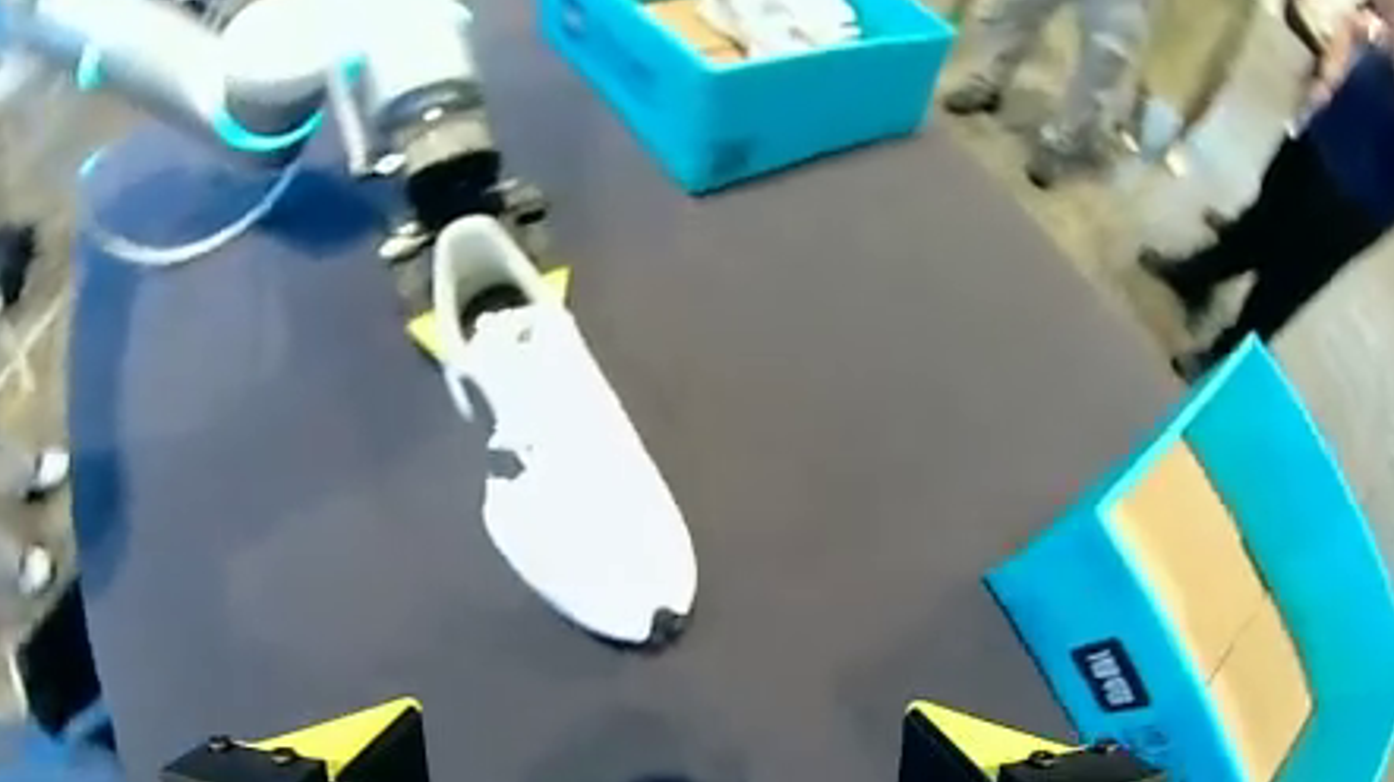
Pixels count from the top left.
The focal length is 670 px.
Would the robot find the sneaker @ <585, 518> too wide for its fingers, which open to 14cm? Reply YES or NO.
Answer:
NO.
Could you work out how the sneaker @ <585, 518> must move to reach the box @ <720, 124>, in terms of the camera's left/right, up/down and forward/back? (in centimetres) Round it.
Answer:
9 to the right, 32 up, 13 forward
